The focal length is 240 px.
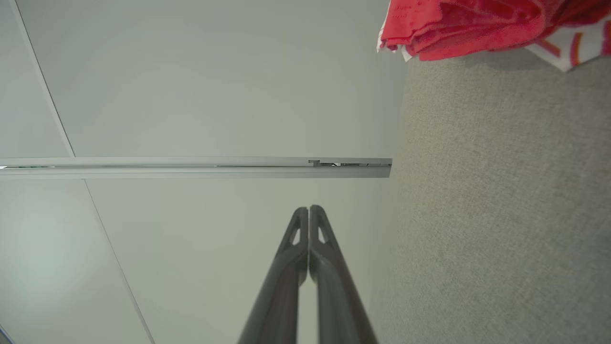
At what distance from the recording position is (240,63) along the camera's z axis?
63.4cm

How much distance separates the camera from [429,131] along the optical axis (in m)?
0.276

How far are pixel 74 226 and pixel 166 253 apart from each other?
11.96 inches

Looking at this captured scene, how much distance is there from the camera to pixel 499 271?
0.167 m

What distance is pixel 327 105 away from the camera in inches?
26.55

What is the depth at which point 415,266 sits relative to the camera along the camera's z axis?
31.0 centimetres

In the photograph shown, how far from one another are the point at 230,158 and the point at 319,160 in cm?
26.8

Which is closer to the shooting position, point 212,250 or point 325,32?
point 325,32

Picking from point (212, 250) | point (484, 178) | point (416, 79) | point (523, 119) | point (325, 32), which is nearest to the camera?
point (523, 119)

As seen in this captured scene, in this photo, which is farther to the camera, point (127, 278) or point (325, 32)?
point (127, 278)

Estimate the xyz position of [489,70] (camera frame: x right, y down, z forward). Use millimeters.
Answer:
(143, -94, 178)

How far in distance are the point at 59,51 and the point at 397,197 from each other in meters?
0.899

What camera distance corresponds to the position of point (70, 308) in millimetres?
888

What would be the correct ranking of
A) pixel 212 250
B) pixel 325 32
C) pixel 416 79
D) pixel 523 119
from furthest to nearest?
pixel 212 250 > pixel 325 32 > pixel 416 79 > pixel 523 119

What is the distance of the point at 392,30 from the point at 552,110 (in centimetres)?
11.7

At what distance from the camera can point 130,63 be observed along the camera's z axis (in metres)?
0.601

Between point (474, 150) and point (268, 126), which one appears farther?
point (268, 126)

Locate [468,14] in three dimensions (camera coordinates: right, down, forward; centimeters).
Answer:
(8.0, -8.7, 11.1)

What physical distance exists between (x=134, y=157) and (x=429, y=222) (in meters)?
0.755

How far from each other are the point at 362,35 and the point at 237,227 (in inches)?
26.46

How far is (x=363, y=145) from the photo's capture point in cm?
71.6

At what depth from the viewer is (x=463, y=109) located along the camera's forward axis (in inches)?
8.21

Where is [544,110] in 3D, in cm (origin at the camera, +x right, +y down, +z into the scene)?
(13.9, -4.7, 13.1)
